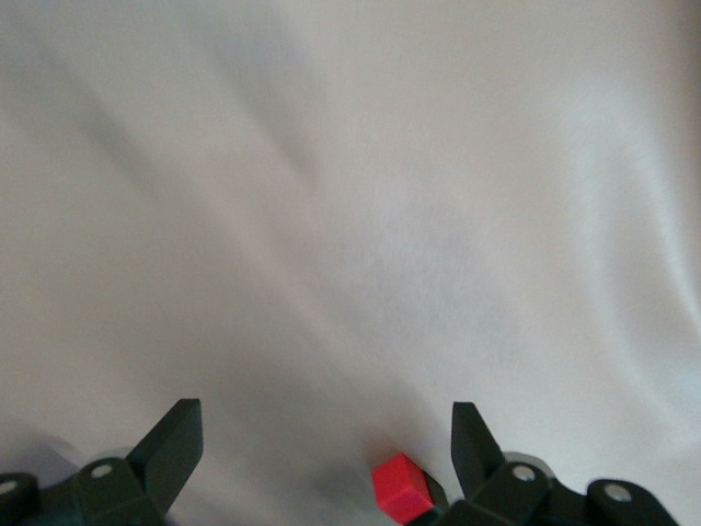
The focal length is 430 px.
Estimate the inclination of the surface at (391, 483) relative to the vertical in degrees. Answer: Around 7°
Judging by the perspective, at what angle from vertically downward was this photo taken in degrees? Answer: Around 27°
